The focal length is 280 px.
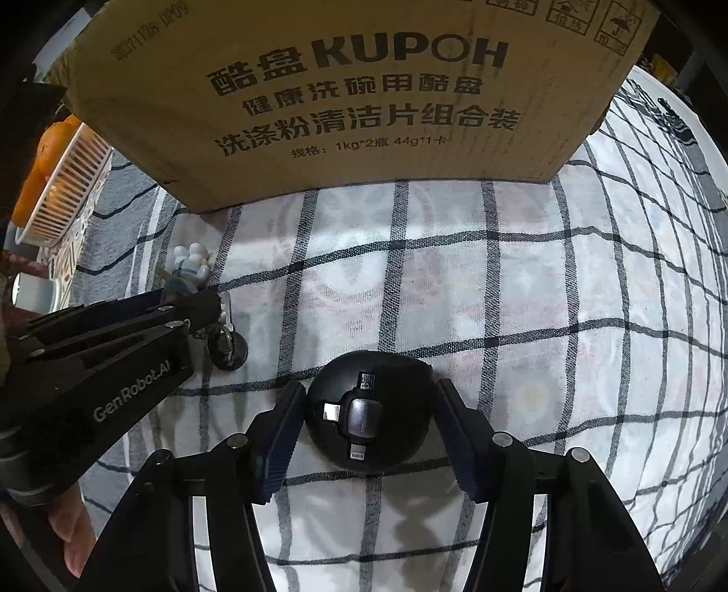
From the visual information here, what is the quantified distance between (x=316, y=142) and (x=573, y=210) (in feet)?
0.508

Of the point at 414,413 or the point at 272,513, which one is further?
the point at 272,513

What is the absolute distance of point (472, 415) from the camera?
0.280 feet

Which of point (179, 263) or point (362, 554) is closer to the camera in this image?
point (362, 554)

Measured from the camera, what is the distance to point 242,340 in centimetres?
14.0

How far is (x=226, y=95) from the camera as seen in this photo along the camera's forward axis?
7.1cm

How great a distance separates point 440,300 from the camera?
135 mm

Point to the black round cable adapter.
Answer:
(369, 410)

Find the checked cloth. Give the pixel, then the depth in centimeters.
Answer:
(523, 283), 13.1 centimeters

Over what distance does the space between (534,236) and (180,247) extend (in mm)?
210

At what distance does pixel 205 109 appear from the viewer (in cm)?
7.5

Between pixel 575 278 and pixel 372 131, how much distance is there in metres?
0.133

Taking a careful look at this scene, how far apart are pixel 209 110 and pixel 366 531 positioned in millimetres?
212

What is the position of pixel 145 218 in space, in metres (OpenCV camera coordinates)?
(-0.182, -0.078, 0.166)

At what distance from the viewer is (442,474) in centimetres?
12.1

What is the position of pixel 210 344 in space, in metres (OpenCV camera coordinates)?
(-0.088, 0.017, 0.138)

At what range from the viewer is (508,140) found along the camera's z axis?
0.103 metres

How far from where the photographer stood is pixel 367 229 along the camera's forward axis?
0.144 m
